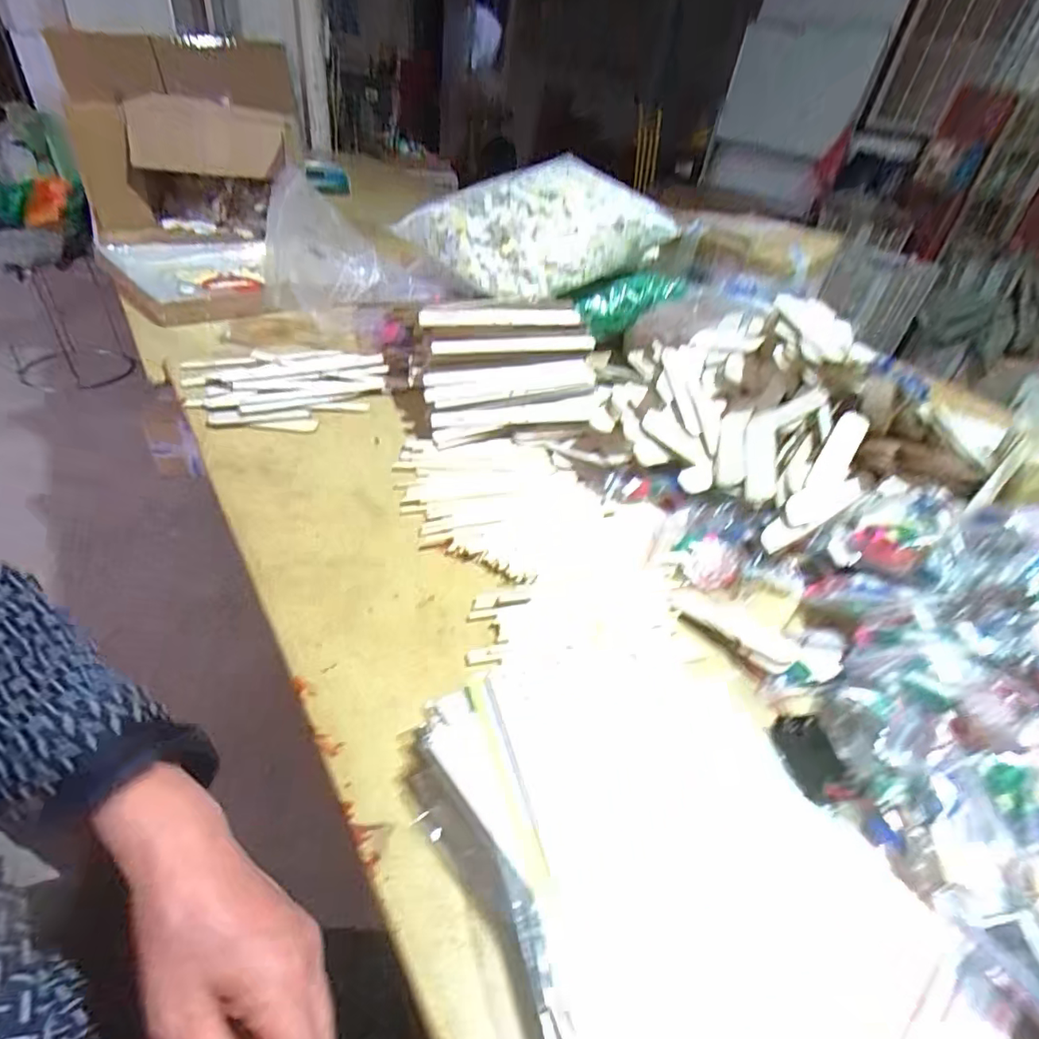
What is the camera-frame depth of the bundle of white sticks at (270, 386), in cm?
66.3
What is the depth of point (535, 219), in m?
0.78
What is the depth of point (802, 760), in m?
0.35
